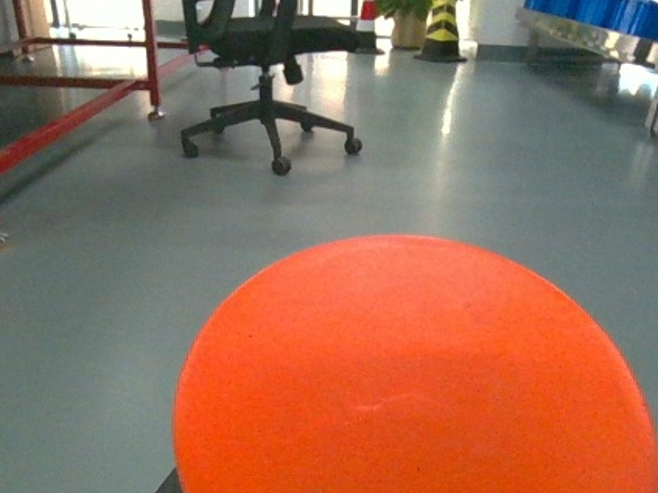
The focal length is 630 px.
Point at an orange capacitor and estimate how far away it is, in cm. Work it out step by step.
Location: (417, 448)
Edges: (176, 458), (657, 458)
Size in the image = 657 − 176 = 481 px
Actual size ≈ 4.8 cm
Depth = focal length × actual size ÷ size in the image = 630 × 4.8 ÷ 481 = 6.3 cm
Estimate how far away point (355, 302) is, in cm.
6.8
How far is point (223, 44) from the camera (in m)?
1.981
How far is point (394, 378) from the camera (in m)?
0.064
